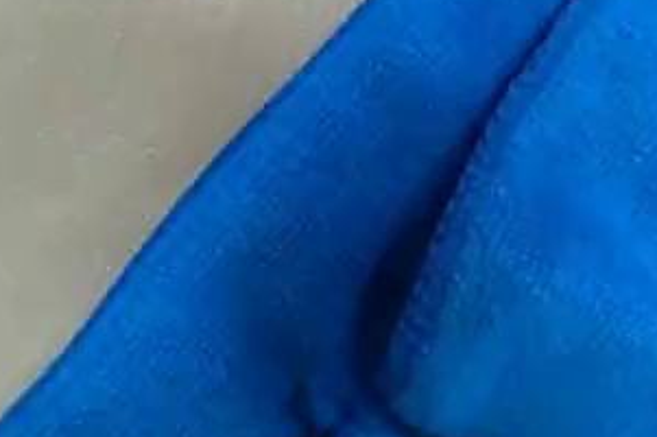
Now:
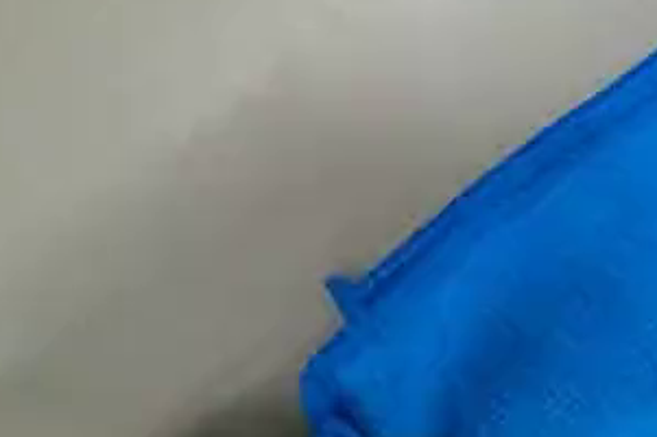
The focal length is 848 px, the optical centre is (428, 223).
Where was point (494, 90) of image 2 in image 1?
out of view
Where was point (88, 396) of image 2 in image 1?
out of view
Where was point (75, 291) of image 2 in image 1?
out of view
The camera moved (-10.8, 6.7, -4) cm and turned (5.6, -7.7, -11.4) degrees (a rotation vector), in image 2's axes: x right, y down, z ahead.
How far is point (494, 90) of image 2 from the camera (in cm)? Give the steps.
In image 1: out of view, so can't triangulate
Depth by eye ≈ 20.1 cm
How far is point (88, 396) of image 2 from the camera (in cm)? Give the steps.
In image 1: out of view, so can't triangulate
Depth by eye ≈ 20.8 cm
